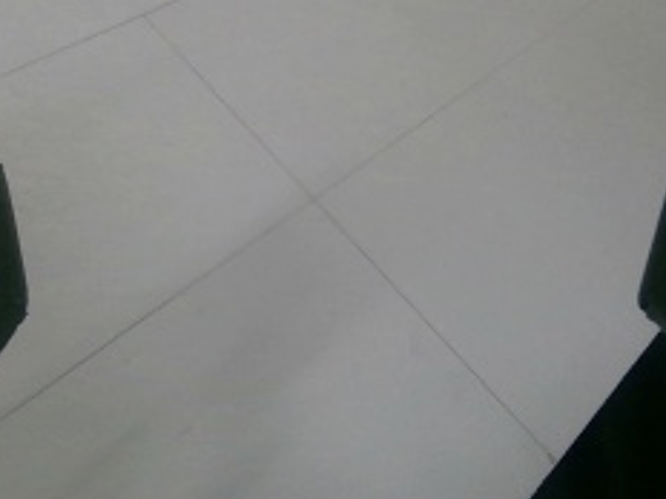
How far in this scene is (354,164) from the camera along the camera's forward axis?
21.4 cm

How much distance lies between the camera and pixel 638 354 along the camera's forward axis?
214 mm

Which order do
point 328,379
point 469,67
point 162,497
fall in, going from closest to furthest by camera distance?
1. point 162,497
2. point 328,379
3. point 469,67

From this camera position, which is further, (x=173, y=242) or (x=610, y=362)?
(x=610, y=362)

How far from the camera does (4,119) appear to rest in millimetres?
185

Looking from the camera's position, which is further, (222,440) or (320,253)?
(320,253)

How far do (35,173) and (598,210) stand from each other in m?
0.196

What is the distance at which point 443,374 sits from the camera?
19.0cm

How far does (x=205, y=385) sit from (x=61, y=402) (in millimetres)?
37

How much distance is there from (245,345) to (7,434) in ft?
0.211

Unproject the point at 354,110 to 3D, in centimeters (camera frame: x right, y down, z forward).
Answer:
(0.7, -5.0, 22.5)

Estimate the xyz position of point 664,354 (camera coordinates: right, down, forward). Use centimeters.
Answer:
(11.1, 3.5, 21.7)

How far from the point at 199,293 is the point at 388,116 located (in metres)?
0.098

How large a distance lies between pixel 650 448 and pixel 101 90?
208mm

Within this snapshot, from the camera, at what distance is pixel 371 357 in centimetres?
18.6

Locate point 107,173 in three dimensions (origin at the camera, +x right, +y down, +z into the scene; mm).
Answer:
(-69, -23, 187)

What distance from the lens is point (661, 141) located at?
0.867ft

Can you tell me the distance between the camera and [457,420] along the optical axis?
18.5 centimetres

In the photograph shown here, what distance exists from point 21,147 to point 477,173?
6.04 inches

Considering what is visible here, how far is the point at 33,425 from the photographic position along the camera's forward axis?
0.151 meters

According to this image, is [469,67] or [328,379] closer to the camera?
[328,379]

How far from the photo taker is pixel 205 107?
207 millimetres

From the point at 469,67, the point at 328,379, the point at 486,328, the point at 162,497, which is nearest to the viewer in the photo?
the point at 162,497
